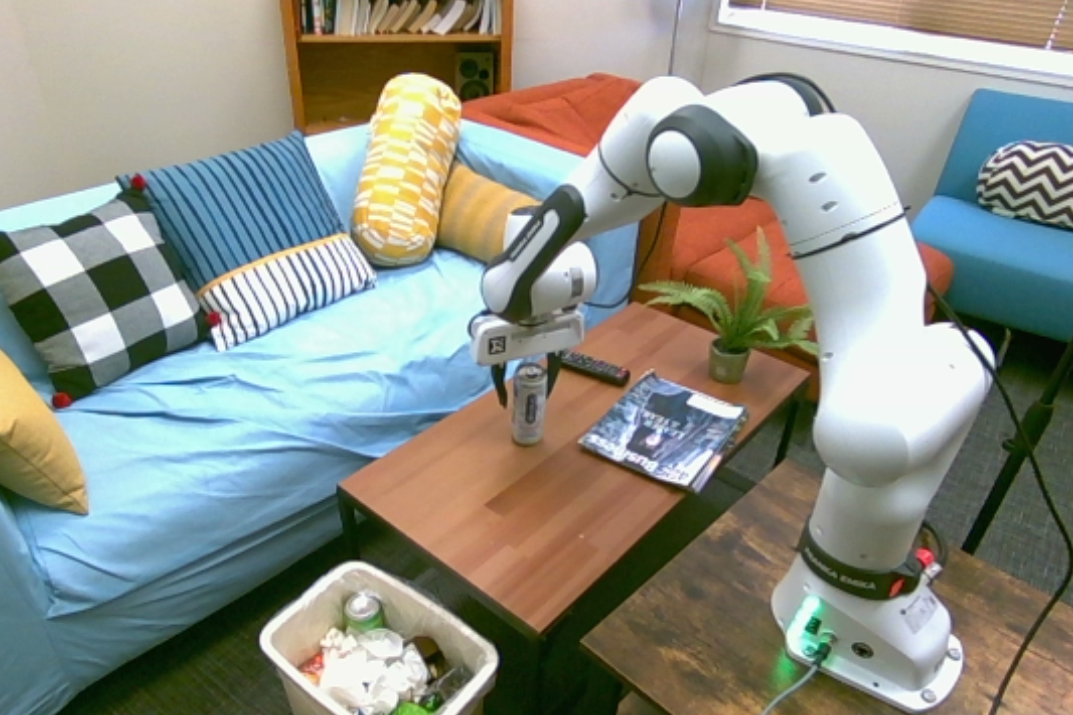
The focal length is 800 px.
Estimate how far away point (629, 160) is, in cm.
93.0
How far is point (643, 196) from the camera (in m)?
0.958
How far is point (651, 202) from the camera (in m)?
0.971
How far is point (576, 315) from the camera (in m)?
1.321
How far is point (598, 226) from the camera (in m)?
1.000
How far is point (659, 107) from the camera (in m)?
0.881
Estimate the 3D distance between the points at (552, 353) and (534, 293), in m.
0.266
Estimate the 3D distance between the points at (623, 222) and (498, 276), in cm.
20.2
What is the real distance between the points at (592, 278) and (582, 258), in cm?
3.3
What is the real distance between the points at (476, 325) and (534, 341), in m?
0.108
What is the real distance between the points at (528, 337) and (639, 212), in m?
0.375
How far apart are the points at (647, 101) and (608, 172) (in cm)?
9.5
